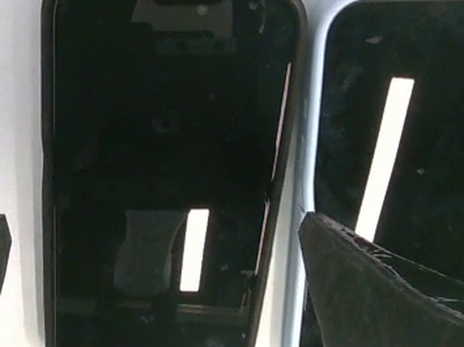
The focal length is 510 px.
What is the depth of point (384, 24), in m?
0.141
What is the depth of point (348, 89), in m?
0.147
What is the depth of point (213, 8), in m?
0.140
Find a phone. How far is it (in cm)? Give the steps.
Location: (169, 63)
Edges: (43, 173), (279, 190)
Span in the image = √((279 - 43)² + (190 - 173)²) = 237 px
Real span ≈ 7.4 cm
Distance = focal length · real span / span in the image = 510 · 7.4 / 237 = 15.9 cm
